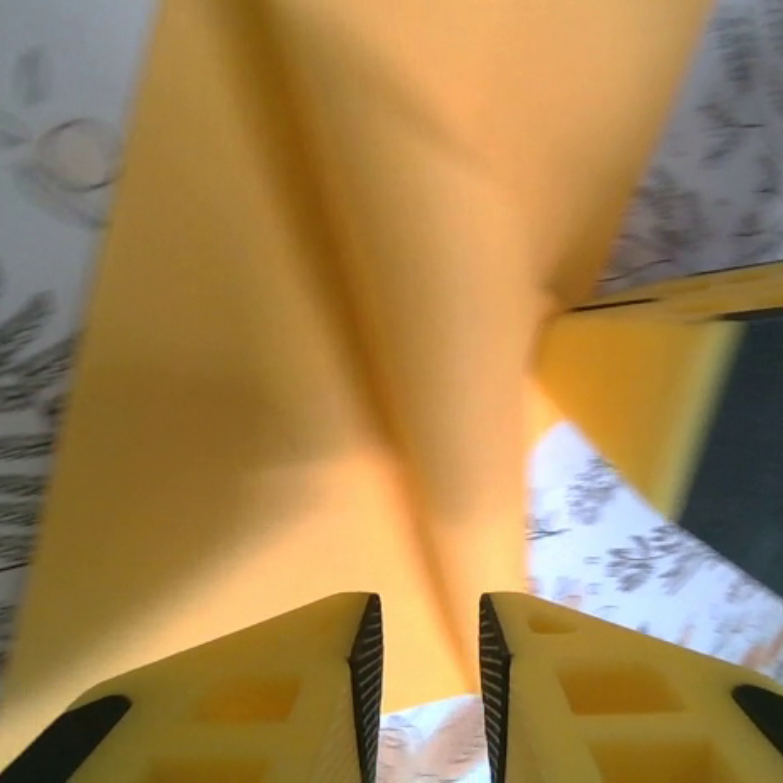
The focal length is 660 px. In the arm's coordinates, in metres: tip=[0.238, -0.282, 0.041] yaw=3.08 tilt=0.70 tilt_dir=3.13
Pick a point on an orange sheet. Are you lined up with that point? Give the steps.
Orange sheet: pixel (385, 166)
Spot straight below the gripper: (323, 528)
Offset right in the picture ≈ 0.014 m
Offset up in the picture ≈ 0.058 m
Picture right, in the arm's axes = (cos(yaw), sin(yaw)) = (cos(3.08), sin(3.08)) = (-0.998, 0.062)
Picture up, in the arm's axes = (-sin(yaw), cos(yaw)) = (-0.062, -0.998)
Move = offset right · picture right + offset up · picture up = 0.014 · (-0.998, 0.062) + 0.058 · (-0.062, -0.998) = (-0.018, -0.057) m
Target = tip + move = (0.238, -0.282) + (-0.018, -0.057) = (0.220, -0.339) m
Distance to move = √((-0.018)² + (-0.057)²) = 0.060 m
Lined up (within 0.02 m)? 0.060 ≥ 0.02, so no
